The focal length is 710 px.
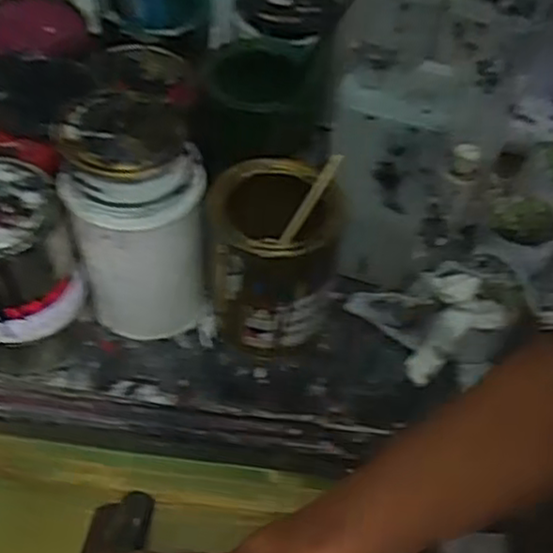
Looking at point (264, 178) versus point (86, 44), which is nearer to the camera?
point (264, 178)

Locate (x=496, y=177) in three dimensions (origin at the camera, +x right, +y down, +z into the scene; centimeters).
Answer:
(25.3, -10.7, 84.4)

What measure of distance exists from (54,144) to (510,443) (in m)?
0.423

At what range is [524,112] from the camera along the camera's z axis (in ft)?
2.613

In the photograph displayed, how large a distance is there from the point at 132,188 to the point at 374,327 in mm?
264

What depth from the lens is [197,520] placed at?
51.1 cm

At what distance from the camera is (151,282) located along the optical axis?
2.093 ft

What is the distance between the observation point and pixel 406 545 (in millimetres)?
377

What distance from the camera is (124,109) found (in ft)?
1.992

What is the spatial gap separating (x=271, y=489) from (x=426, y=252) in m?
0.341

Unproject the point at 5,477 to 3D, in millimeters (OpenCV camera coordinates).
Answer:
(-215, 160, 548)

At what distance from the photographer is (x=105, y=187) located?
22.79 inches

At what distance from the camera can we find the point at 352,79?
1.953 ft

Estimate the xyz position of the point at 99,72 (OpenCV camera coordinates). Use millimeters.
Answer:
(-155, -173, 681)

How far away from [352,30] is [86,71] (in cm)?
25.8

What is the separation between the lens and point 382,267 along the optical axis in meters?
0.759

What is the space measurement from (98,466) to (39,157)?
0.250 meters

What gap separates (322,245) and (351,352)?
13.7 centimetres

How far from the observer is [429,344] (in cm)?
65.4
